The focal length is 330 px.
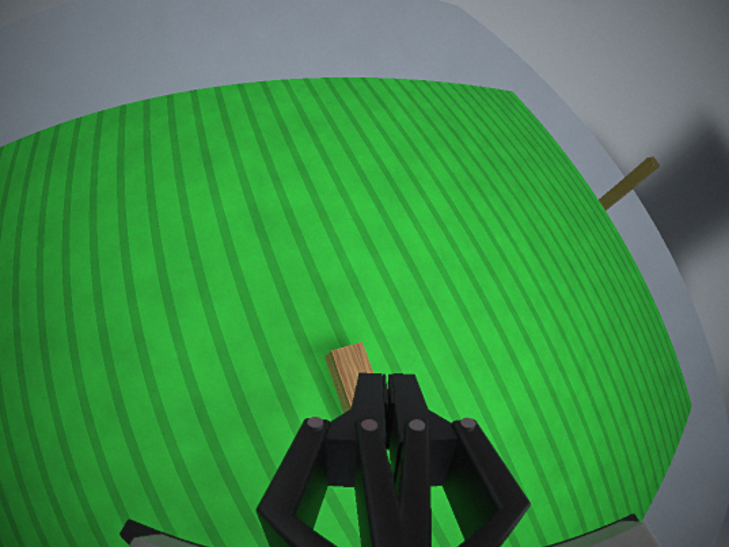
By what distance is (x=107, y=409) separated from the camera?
0.861ft

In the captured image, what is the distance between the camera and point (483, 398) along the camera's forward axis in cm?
41.1

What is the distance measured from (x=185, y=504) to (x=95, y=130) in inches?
22.31

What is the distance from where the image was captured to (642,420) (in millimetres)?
494

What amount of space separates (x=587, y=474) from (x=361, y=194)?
0.615 m

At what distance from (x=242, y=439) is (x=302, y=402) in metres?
0.079

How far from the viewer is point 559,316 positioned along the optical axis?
0.523 m

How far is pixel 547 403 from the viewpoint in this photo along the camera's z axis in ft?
1.439

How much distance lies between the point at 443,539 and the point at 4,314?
2.063 ft

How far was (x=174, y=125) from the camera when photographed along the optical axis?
44.0cm

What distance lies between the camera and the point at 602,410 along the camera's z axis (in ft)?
1.535

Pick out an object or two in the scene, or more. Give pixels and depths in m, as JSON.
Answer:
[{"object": "block", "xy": [348, 371], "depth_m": 0.337}]

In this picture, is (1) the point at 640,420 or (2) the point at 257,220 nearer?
(2) the point at 257,220

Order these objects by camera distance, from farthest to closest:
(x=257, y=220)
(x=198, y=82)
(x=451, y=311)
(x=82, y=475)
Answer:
(x=198, y=82) → (x=451, y=311) → (x=257, y=220) → (x=82, y=475)

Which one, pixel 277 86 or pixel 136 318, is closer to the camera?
pixel 136 318

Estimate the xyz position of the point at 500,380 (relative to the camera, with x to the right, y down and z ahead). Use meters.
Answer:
(0.195, 0.156, 0.430)

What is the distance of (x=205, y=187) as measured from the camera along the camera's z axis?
0.413 metres

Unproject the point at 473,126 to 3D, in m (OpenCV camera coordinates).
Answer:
(0.258, -0.343, 0.694)
